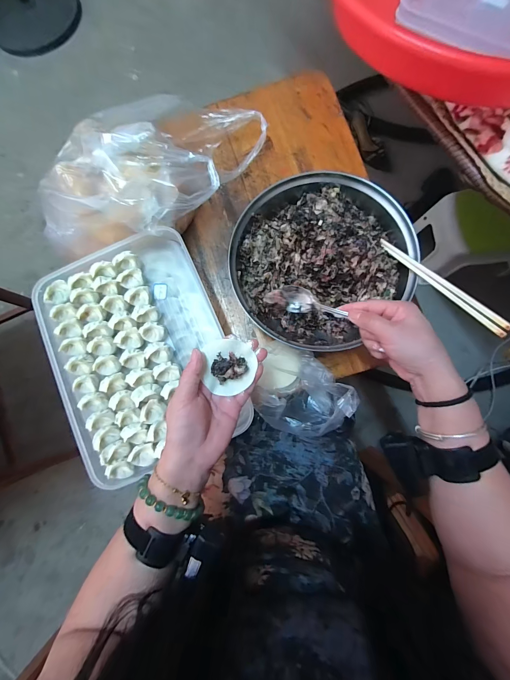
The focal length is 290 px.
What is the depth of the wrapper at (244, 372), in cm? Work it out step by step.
Opposite edges: (230, 336), (229, 397)
Real span ≈ 7.4 cm
Span in the image = √((230 - 229)² + (397 - 336)²) = 61 px
Depth = focal length · real span / span in the image = 290 · 7.4 / 61 = 35.2 cm
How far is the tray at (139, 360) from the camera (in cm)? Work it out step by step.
Opposite edges: (66, 266), (149, 472)
Real span ≈ 34.7 cm
Span in the image = √((149 - 66)² + (472 - 266)²) = 222 px
Depth = focal length · real span / span in the image = 290 · 34.7 / 222 = 45.3 cm
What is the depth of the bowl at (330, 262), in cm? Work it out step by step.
Opposite edges: (228, 259), (420, 259)
Real span ≈ 30.1 cm
Span in the image = 420 - 228 = 192 px
Depth = focal length · real span / span in the image = 290 · 30.1 / 192 = 45.5 cm
